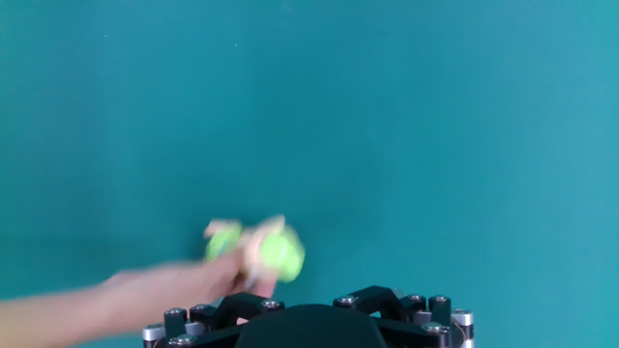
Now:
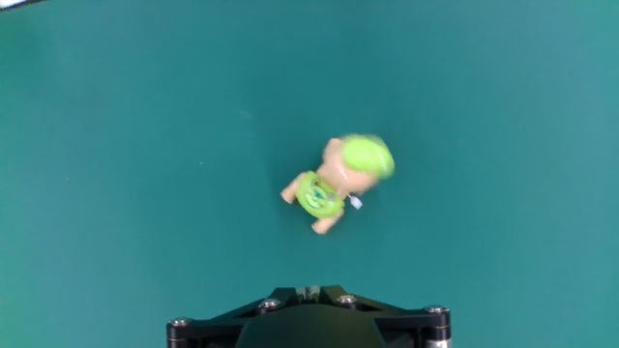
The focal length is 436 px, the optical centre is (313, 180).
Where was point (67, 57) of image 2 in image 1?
out of view
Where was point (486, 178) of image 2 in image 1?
[495, 100]
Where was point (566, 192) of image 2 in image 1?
[563, 124]
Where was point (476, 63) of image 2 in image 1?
out of view
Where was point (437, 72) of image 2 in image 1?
out of view
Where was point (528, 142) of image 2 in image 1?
[537, 73]
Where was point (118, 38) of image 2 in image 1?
out of view
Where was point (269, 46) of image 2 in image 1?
out of view
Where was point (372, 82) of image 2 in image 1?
out of view
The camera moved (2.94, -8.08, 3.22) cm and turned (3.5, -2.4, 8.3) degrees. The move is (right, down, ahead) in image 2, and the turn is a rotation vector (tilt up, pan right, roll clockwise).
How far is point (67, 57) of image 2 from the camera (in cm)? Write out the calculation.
Match in image 1: out of view, so can't triangulate
Estimated depth ~ 43.0 cm
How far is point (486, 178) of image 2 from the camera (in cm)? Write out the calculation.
Match in image 1: (495, 100)
Lens distortion: small
Corrected for the turn = (495, 100) rotated by (-3.5, 2.4, -8.3) degrees = (503, 99)
Parallax in y = 99 - 178 = -79 px
Pixels from centre = 99 - 180 = -81 px
Depth = (focal length * move down - pixels from centre * move ahead) / parallax = (436 * (-8.08) - (-81) * 3.22) / (-79) = (-3522.88 - (-260.82)) / (-79) = -3262.06 / (-79) = 41.3 cm
